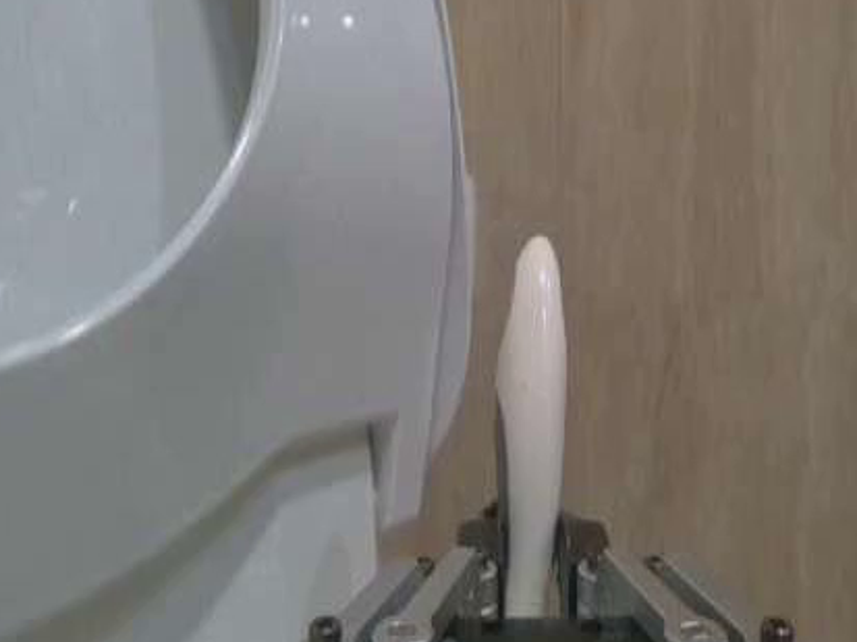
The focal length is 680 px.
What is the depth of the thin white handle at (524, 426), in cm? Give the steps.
Actual span ≈ 1.9 cm
Edges: (501, 426), (563, 426)
Span in pixels = 563 - 501 = 62 px
Depth = focal length * actual span / span in pixels = 680 * 1.9 / 62 = 20.8 cm
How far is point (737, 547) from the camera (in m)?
0.51
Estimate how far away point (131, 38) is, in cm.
25.0
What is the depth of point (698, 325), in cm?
53.2
